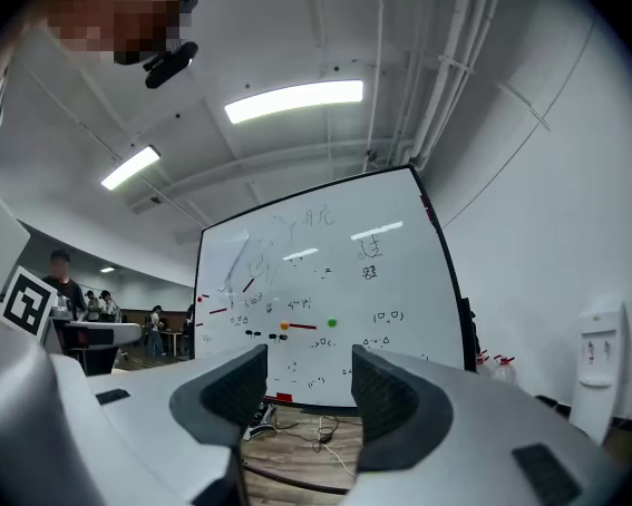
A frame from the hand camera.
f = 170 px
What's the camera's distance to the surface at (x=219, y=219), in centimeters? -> 344.7 cm
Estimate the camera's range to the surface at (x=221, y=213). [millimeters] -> 3294 mm
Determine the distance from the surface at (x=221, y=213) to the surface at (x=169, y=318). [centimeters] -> 359.2 cm
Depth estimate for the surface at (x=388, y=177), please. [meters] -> 0.659 m
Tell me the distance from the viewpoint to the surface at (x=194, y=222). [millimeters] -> 3270 mm
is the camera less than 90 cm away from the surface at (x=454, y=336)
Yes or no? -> Yes
